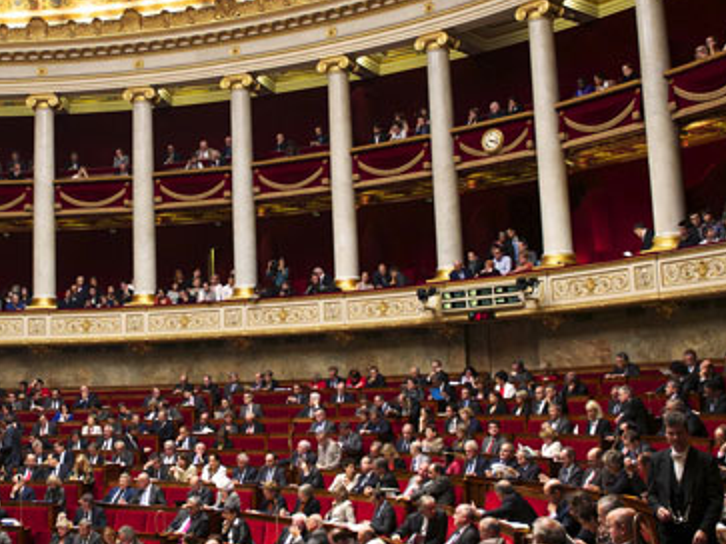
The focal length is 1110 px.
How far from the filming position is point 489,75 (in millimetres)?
28014

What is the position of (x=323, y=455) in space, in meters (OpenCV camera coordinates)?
(-0.64, 2.85, 17.48)

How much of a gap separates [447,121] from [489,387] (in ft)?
24.1

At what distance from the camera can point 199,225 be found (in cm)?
3141

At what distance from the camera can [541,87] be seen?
2324 centimetres

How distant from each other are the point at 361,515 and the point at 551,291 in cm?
870

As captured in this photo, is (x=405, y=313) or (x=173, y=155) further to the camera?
(x=173, y=155)

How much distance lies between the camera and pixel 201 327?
85.3ft

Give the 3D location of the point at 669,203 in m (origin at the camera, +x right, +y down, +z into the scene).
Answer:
(5.47, -1.27, 20.83)

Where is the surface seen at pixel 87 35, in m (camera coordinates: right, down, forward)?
(-7.16, -6.17, 28.00)

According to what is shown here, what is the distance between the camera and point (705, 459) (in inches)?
306

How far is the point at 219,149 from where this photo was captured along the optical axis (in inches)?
1233

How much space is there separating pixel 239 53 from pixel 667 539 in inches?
847

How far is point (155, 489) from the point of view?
17.1 metres

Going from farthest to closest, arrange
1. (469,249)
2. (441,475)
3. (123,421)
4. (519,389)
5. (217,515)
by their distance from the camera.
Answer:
(469,249)
(123,421)
(519,389)
(217,515)
(441,475)

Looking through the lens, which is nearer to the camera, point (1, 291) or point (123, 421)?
point (123, 421)

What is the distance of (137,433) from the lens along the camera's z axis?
2145 centimetres

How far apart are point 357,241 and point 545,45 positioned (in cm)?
767

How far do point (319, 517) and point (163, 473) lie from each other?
614cm

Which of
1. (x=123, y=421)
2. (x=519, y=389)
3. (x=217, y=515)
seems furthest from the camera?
(x=123, y=421)

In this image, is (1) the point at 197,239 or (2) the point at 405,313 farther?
(1) the point at 197,239

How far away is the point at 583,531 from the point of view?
30.4 ft

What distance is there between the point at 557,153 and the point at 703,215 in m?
3.66
